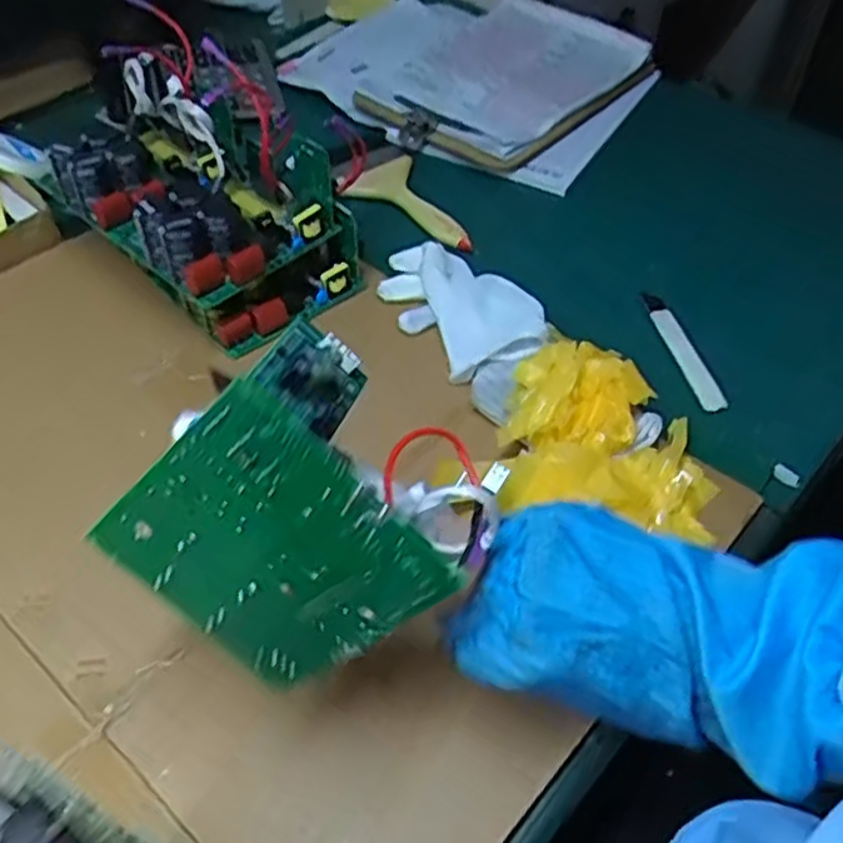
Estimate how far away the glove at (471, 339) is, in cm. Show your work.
Edges: (388, 257), (514, 387)
True span ≈ 14.3 cm
Span in pixels = √((514 - 388)² + (387 - 257)²) = 181 px
Focal length ≈ 820 px
Depth = focal length × true span / span in pixels = 820 × 14.3 / 181 = 64.8 cm
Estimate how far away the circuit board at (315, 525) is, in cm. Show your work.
Edges: (181, 412), (393, 632)
True span ≈ 13.9 cm
Span in pixels = √((393 - 181)² + (632 - 412)²) = 306 px
Depth = focal length × true span / span in pixels = 820 × 13.9 / 306 = 37.2 cm
